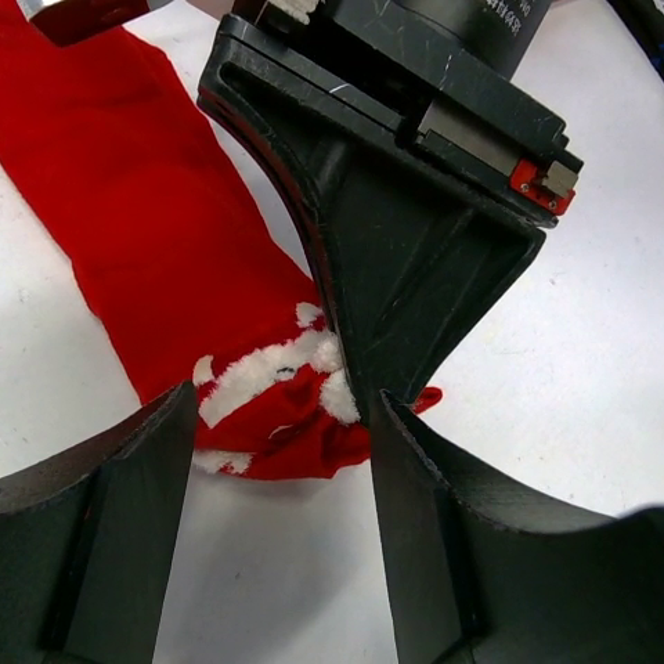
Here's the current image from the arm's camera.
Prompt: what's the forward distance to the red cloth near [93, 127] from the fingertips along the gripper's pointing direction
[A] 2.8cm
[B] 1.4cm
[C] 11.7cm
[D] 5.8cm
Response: C

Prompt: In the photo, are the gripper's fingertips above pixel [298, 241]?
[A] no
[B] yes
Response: A

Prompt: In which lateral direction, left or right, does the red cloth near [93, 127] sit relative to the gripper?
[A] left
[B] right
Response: A

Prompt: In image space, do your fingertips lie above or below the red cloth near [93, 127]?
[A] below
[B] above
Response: A

